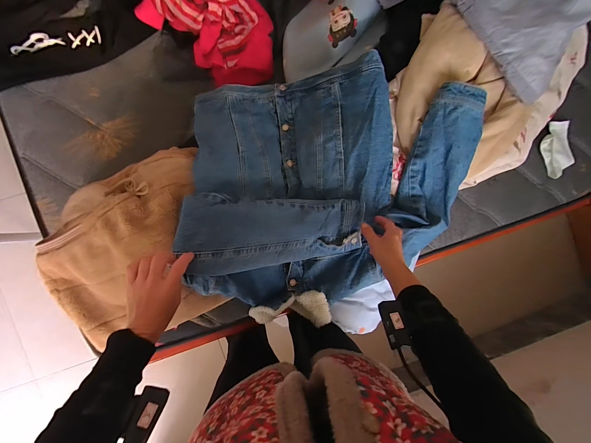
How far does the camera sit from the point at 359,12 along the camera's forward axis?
26.02 inches

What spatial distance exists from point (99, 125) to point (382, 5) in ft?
2.69

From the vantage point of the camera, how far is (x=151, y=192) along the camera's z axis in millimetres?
515

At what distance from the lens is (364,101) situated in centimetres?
57.6

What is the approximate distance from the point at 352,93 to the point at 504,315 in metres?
1.40

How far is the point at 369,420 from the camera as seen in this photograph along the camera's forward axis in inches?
7.60

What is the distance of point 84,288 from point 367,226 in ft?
2.07

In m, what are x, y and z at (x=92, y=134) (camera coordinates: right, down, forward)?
(-0.551, -0.236, 0.701)

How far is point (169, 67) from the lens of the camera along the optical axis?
0.72 metres

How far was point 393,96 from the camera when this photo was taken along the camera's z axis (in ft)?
2.05

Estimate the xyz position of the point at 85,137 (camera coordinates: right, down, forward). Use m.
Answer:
(-0.567, -0.227, 0.698)

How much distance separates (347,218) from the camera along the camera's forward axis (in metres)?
0.59

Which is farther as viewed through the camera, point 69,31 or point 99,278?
point 69,31

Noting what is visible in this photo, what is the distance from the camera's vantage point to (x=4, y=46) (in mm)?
670

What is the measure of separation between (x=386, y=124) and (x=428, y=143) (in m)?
0.11

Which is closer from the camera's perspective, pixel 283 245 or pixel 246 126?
pixel 283 245

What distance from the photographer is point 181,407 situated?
3.793 ft

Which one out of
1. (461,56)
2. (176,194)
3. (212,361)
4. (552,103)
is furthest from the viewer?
(212,361)

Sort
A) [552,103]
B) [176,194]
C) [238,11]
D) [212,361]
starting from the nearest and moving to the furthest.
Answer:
[176,194] < [238,11] < [552,103] < [212,361]

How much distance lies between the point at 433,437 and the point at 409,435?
0.052 ft

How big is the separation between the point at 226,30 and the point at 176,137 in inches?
12.27

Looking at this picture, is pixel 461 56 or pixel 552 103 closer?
pixel 461 56

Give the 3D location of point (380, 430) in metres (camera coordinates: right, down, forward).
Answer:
(0.063, 0.154, 0.191)
